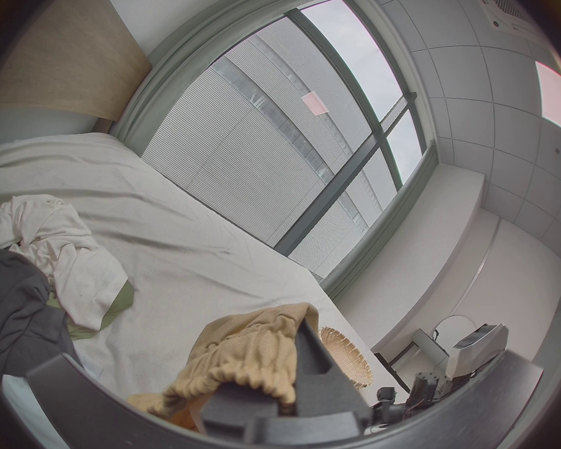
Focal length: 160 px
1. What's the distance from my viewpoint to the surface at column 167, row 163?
Roughly 0.91 metres.
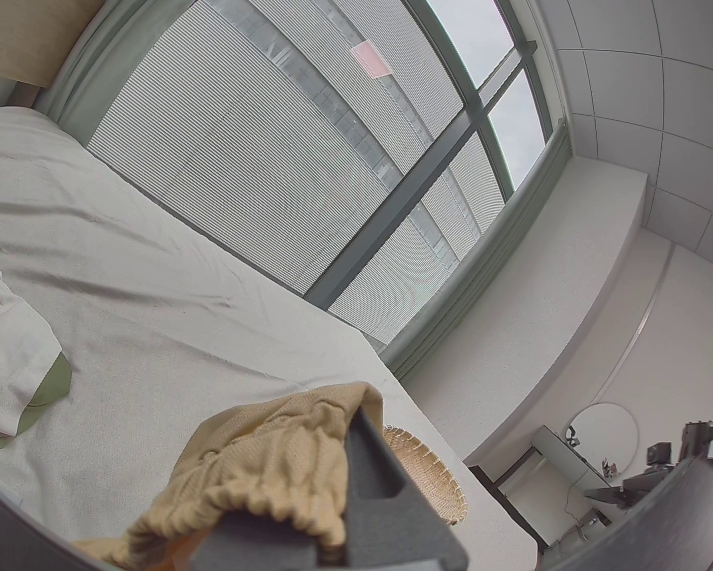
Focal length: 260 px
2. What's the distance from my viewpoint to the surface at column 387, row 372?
Roughly 1.37 metres.
